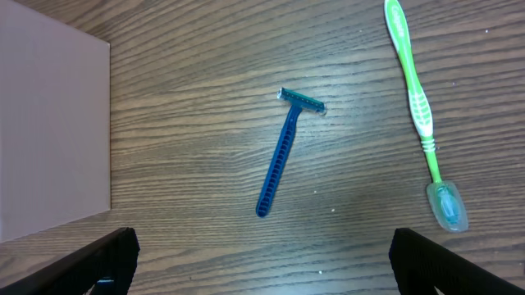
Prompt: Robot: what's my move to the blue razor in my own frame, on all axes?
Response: 34 mm right, then 11 mm up, then 152 mm forward

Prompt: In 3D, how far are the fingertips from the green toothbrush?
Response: 164 mm

